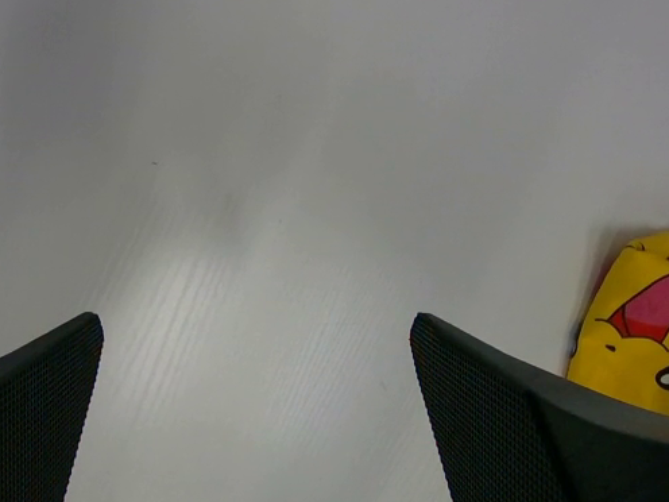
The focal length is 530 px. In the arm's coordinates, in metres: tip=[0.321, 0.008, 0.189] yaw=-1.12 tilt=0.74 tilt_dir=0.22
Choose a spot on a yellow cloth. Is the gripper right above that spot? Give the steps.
Yellow cloth: at (635, 355)
Going straight down, the gripper lands at: (197, 244)
Error right in the picture: about 0.312 m
Error up in the picture: about -0.086 m
Picture right, in the arm's axes = (cos(yaw), sin(yaw)) = (cos(-1.12), sin(-1.12)) = (0.436, -0.900)
Picture up, in the arm's axes = (-sin(yaw), cos(yaw)) = (0.900, 0.436)
Move = error right * picture right + error up * picture up = 0.312 * (0.436, -0.900) + (-0.086) * (0.900, 0.436) = (0.059, -0.318) m
Target = tip + move = (0.321, 0.008) + (0.059, -0.318) = (0.380, -0.310) m
Distance to move = sqrt(0.059^2 + (-0.318)^2) = 0.323 m
Lined up (within 0.02 m)? 0.323 >= 0.02, so no
